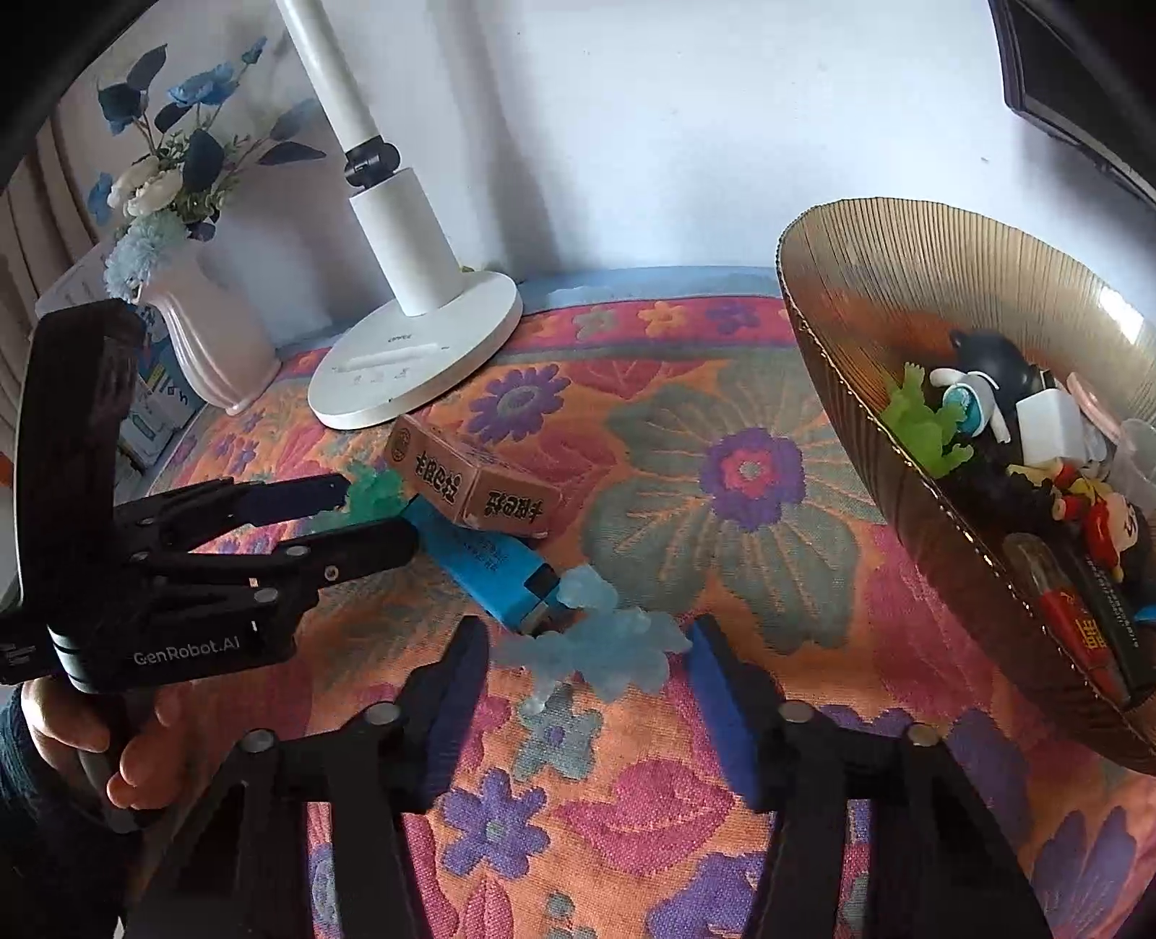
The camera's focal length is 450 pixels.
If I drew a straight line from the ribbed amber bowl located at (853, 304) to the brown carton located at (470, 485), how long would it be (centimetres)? 17.0 centimetres
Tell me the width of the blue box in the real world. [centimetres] 2.3 centimetres
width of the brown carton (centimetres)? 1.9 centimetres
